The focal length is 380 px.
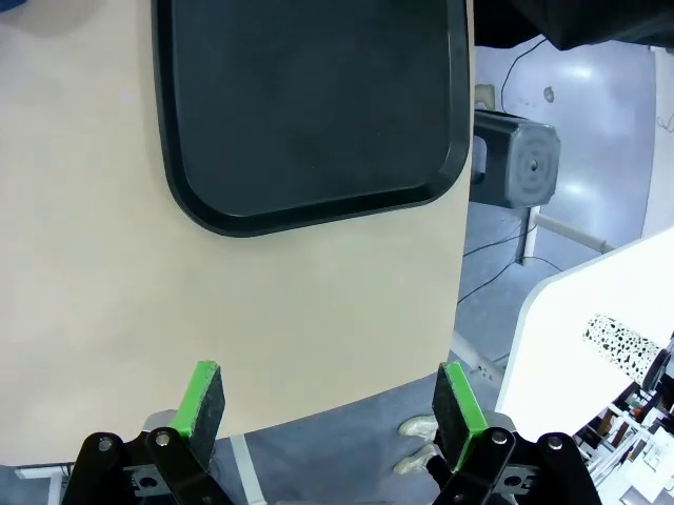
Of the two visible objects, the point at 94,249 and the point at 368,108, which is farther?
the point at 368,108

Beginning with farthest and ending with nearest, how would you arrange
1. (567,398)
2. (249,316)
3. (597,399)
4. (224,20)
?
1. (597,399)
2. (567,398)
3. (249,316)
4. (224,20)

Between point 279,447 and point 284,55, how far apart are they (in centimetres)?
168.6

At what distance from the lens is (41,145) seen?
211 millimetres

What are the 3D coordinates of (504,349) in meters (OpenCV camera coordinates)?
(0.968, 0.510, 2.031)

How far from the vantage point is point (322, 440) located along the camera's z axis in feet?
5.519

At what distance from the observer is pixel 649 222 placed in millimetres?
2334

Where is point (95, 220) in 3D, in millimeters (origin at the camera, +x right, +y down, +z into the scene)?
(-186, -32, 250)

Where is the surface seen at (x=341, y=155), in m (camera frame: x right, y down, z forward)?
(0.003, -0.089, 0.309)

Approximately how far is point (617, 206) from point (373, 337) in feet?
8.171

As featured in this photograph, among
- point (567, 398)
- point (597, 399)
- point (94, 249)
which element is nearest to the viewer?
point (94, 249)

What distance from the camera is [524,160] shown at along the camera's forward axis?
100.8 cm

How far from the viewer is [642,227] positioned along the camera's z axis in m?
2.384

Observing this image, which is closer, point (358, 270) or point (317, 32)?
point (317, 32)

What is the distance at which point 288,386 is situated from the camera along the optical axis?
0.383 meters

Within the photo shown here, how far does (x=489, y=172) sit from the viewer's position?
1065 millimetres

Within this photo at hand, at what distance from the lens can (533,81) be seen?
1386mm

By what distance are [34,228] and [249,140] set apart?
0.615 feet

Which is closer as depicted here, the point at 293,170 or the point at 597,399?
the point at 293,170

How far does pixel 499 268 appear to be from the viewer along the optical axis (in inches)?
69.18

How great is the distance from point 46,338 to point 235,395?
19.4 centimetres

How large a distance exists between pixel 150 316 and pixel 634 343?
723 mm

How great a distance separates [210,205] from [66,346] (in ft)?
0.605
